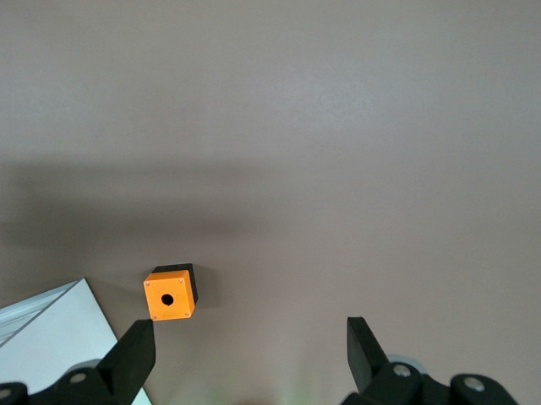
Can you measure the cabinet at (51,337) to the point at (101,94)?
39.5 cm.
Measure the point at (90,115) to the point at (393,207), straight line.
55.0 cm.
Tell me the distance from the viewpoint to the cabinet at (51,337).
49.2 cm.
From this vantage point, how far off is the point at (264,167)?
57.2 cm.
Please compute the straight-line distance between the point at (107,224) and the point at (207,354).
32.6 cm.
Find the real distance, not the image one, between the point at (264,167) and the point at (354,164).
15.8 cm.
